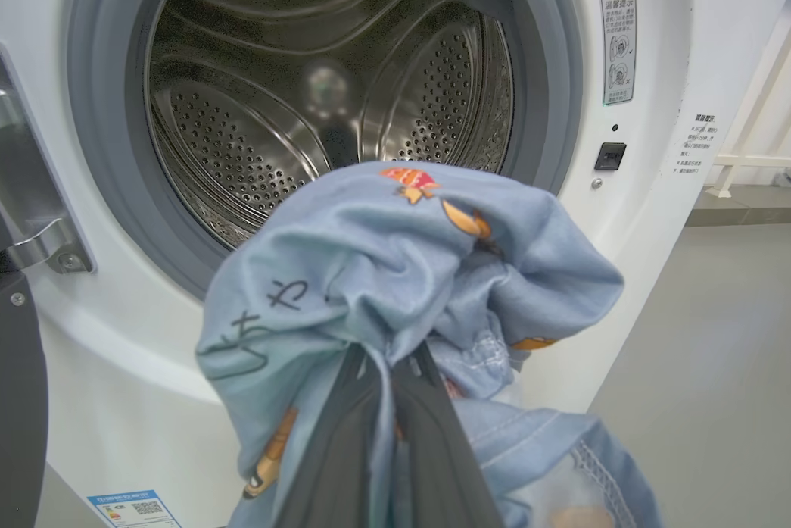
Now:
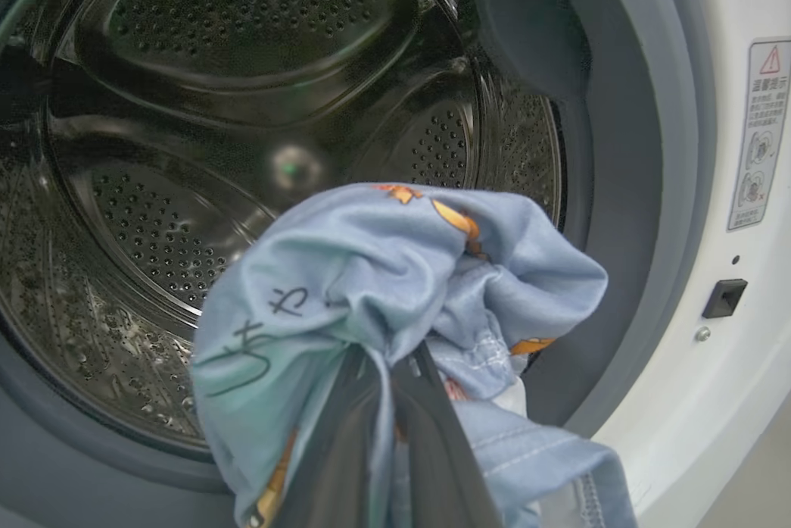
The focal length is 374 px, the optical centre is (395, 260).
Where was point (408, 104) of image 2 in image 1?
[419, 29]
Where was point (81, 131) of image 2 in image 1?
[164, 57]
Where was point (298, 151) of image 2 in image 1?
[329, 72]
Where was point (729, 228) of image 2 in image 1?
[604, 103]
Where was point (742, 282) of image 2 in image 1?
[623, 145]
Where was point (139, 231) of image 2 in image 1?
[206, 140]
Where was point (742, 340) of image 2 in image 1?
[631, 189]
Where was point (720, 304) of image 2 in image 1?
[606, 160]
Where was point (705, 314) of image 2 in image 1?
[596, 168]
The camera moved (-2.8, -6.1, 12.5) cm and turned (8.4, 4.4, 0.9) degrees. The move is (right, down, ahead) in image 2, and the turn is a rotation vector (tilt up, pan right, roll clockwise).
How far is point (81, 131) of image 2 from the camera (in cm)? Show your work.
Same point in image 1: (164, 57)
Lens distortion: too large to triangulate
Depth by eye ≈ 36.8 cm
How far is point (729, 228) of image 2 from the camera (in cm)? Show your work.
Same point in image 1: (604, 103)
Lens distortion: too large to triangulate
Depth by eye ≈ 17.3 cm
